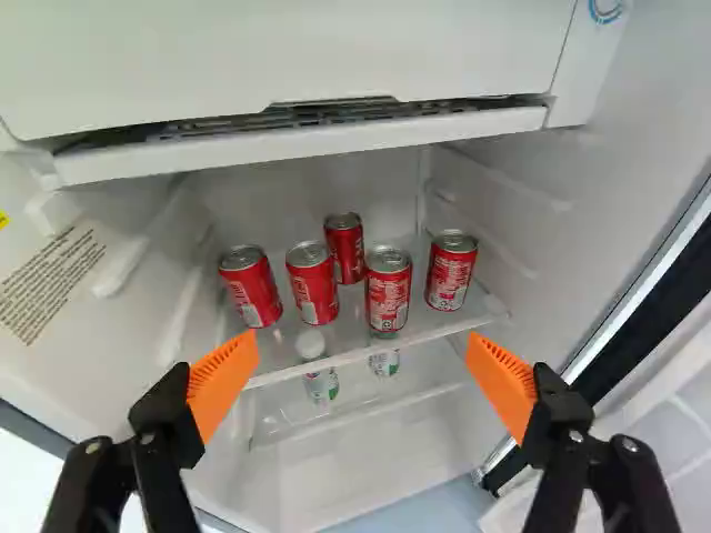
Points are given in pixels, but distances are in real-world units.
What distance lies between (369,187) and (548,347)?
365mm

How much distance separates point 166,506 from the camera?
78 millimetres

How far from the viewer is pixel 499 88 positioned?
184mm

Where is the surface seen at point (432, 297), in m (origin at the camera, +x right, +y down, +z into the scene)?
(0.092, 0.026, 0.367)

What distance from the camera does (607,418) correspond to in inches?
8.29

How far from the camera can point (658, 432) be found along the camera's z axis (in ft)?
0.581

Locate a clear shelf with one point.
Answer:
[353, 342]

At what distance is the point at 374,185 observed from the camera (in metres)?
0.481

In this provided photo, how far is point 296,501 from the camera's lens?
497 mm

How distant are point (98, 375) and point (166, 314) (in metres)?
0.093

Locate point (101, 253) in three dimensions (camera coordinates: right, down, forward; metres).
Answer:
(-0.189, -0.018, 0.185)

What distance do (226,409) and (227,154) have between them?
149mm

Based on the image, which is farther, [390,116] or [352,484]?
[352,484]

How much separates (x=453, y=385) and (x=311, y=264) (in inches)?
13.46

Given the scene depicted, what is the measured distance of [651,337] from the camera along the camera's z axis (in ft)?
0.726

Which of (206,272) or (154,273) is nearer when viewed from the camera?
(154,273)

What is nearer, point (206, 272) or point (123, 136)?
point (123, 136)

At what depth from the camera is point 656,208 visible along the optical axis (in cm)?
19.3
